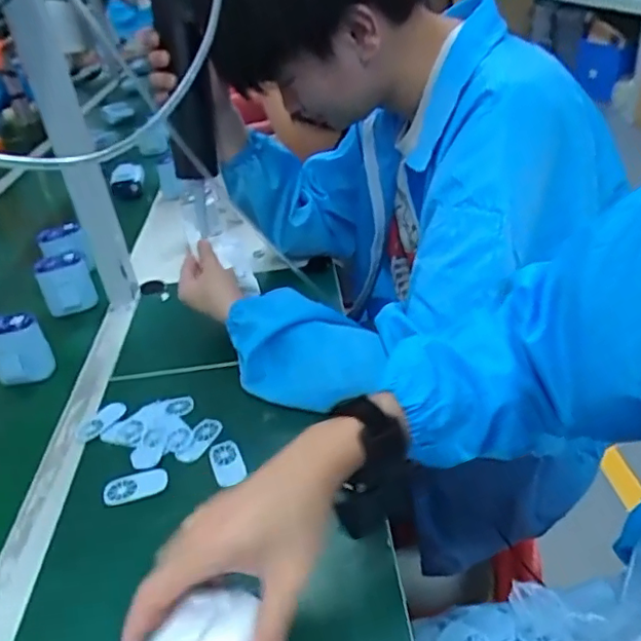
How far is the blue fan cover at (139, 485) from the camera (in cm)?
56.6
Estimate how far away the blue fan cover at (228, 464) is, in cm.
57.9
